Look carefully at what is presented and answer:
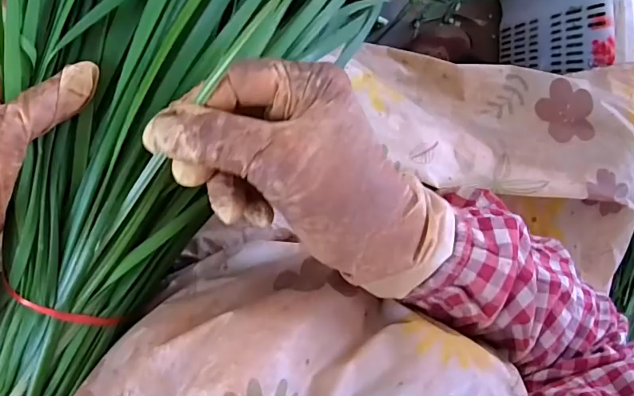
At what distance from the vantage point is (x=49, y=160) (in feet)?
0.664

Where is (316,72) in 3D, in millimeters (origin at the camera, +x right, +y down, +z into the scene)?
(1, -53, 204)

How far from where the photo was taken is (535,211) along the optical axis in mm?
427

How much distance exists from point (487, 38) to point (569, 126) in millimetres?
389

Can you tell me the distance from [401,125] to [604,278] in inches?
10.36

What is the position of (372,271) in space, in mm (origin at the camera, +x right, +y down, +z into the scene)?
(25, 32, 213)

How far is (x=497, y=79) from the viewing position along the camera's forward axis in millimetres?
471

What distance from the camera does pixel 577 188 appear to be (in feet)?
1.292

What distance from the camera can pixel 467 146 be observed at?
0.433 meters

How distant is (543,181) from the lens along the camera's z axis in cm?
40.2

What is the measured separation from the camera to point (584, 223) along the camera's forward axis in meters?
0.414

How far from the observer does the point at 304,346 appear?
21.7 cm

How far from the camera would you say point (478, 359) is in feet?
0.729

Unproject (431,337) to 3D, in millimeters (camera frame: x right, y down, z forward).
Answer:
(58, 67, 228)
